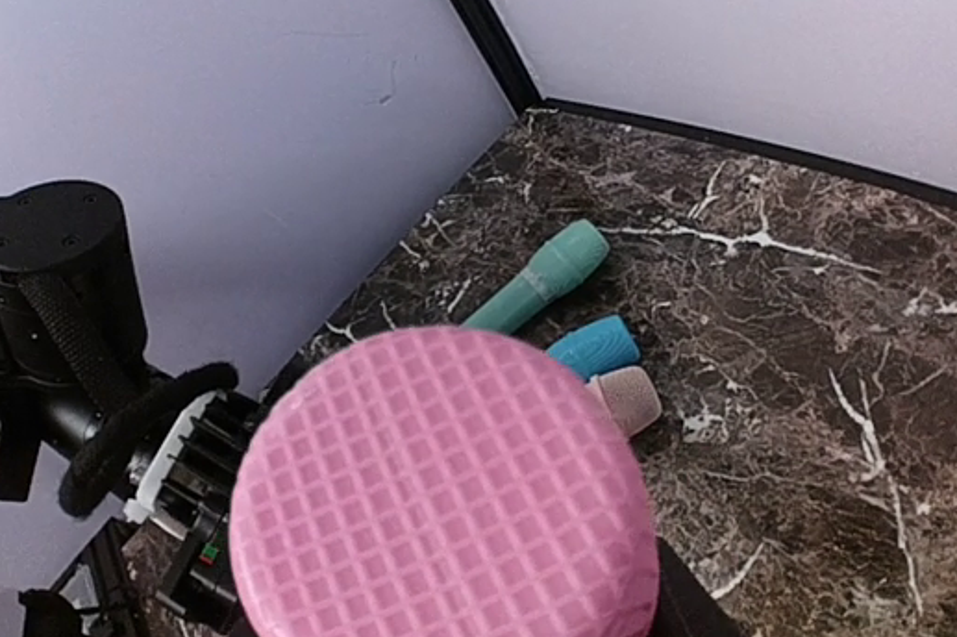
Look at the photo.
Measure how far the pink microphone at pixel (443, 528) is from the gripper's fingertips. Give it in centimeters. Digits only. 3.2
